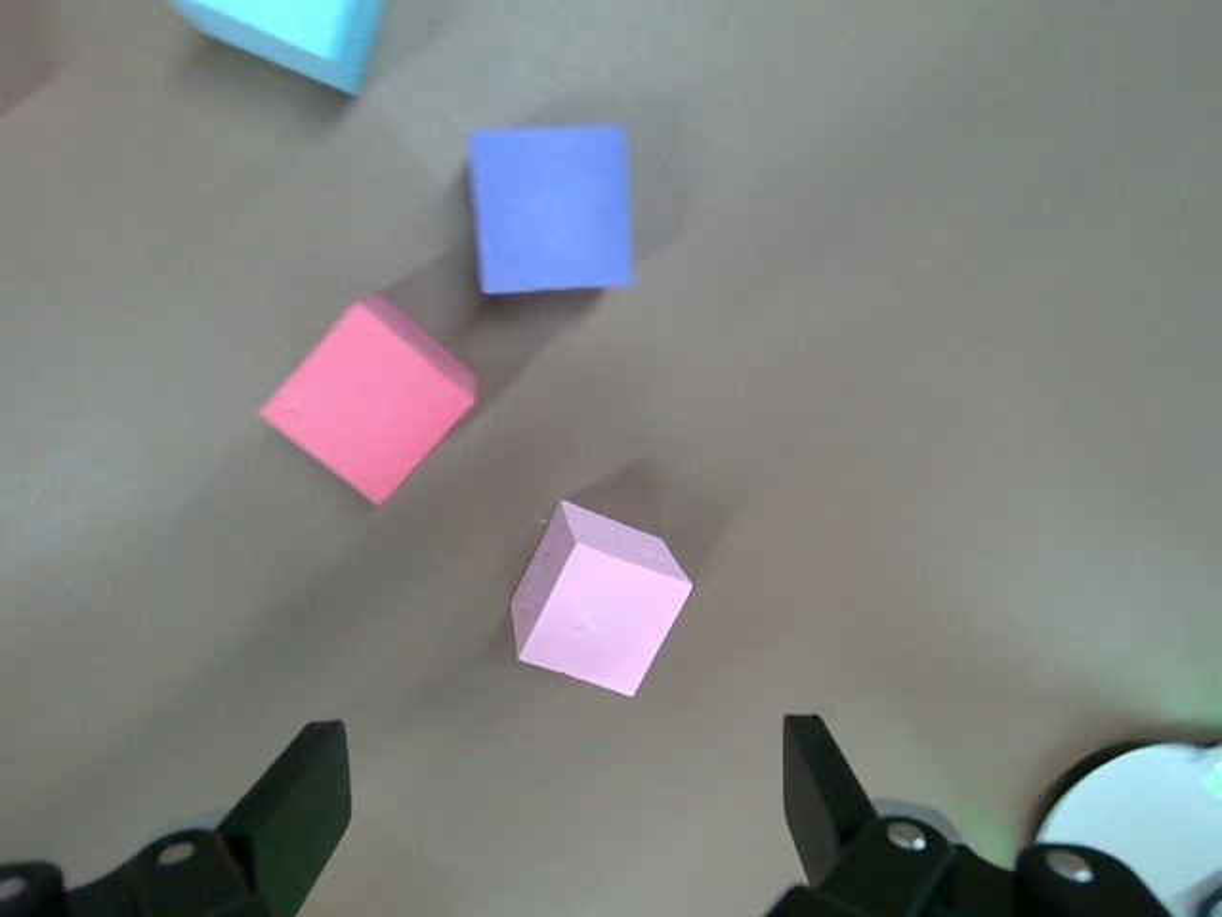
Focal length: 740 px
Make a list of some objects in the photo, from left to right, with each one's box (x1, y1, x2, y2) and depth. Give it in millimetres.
- pink cube: [260, 296, 475, 504], 293 mm
- blue cube: [470, 124, 634, 294], 282 mm
- pink cube: [512, 502, 693, 695], 333 mm

